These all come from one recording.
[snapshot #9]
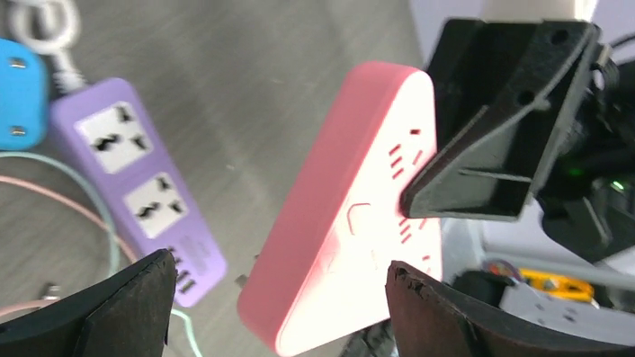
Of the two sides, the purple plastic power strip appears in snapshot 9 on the left.
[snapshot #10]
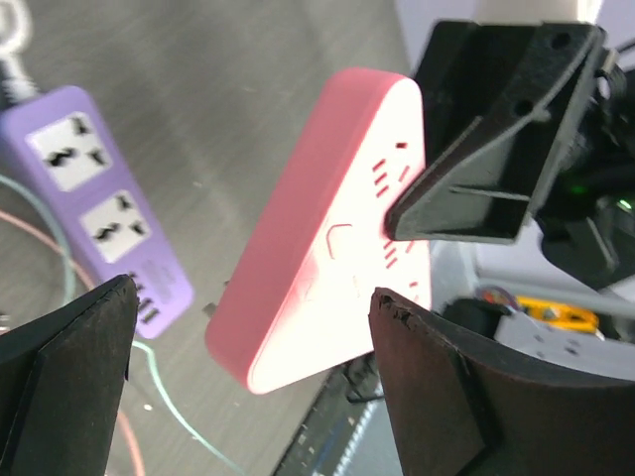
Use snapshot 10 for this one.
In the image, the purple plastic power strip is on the left.
